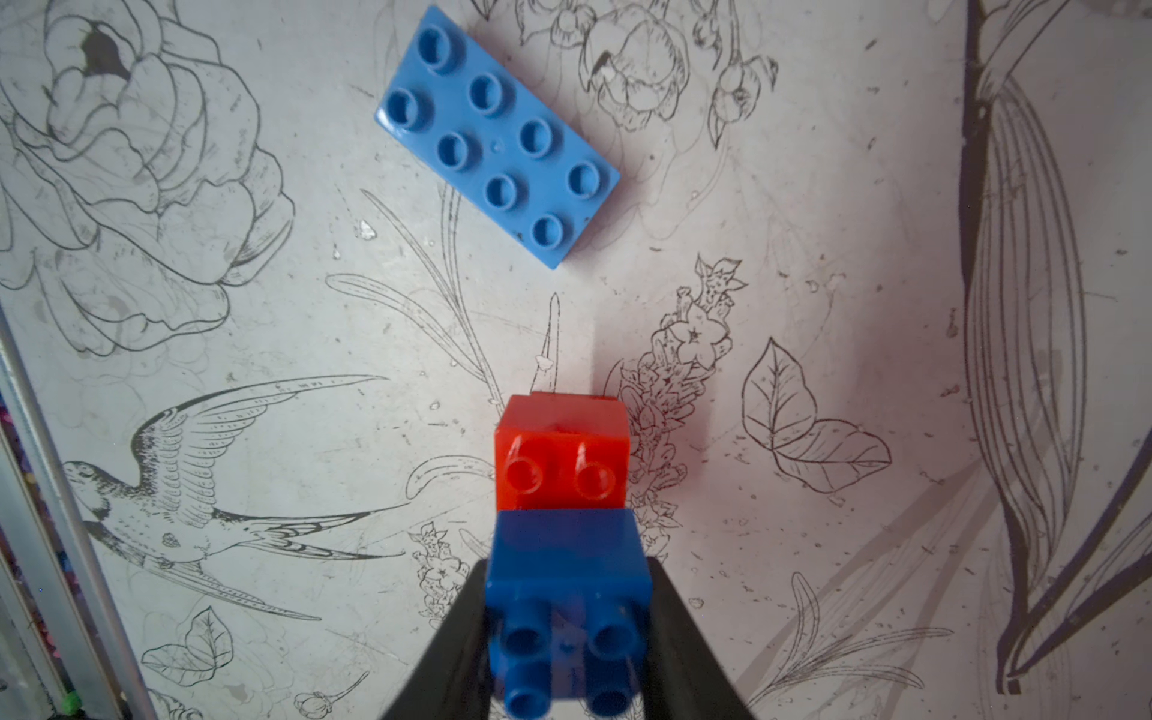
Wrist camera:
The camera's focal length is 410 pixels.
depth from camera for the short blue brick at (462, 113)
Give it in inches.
It's about 4.3 in away.
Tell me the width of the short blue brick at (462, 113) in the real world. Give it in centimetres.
Maybe 3.1 cm.
